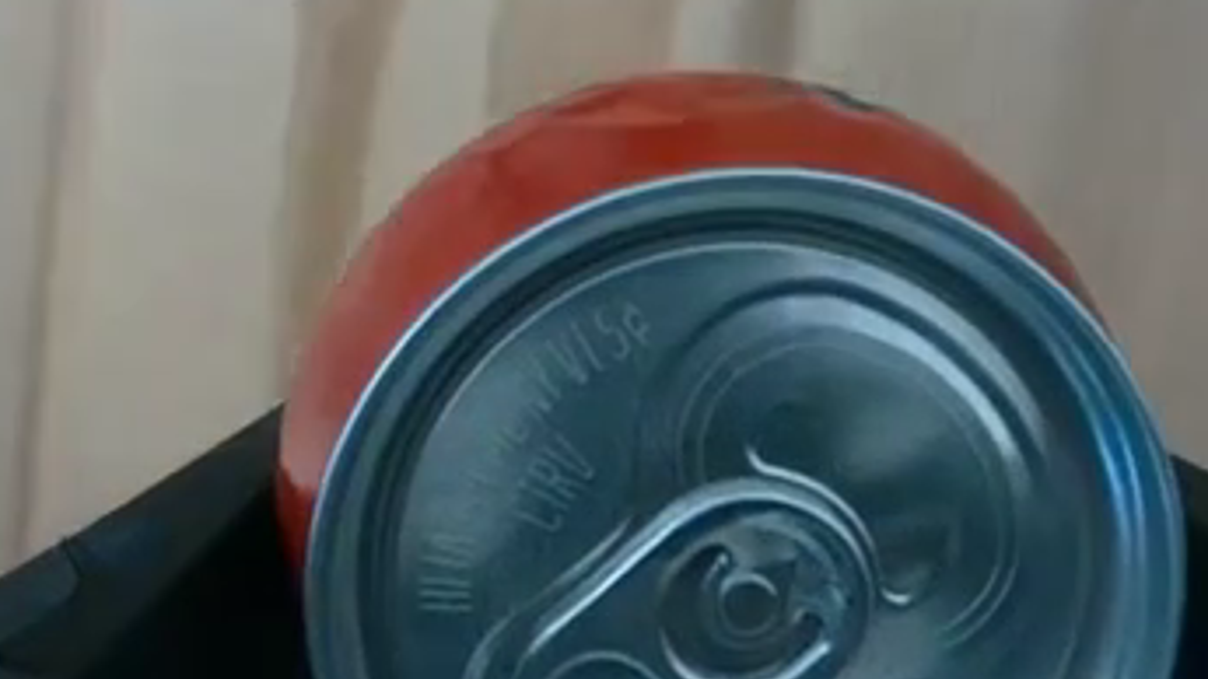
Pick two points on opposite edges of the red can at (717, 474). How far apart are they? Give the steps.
True size ≈ 6.0 cm
Edge pixels: (281, 474), (1167, 474)
Size in the image = 1167 - 281 = 886 px
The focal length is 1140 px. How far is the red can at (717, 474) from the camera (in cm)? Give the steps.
Depth = focal length × true size / size in the image = 1140 × 6.0 / 886 = 7.7 cm
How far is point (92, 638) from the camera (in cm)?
6.2
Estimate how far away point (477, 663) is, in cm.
7.7
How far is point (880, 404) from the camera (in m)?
0.077
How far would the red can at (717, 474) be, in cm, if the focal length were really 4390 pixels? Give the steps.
Depth = focal length × true size / size in the image = 4390 × 6.0 / 886 = 29.7 cm
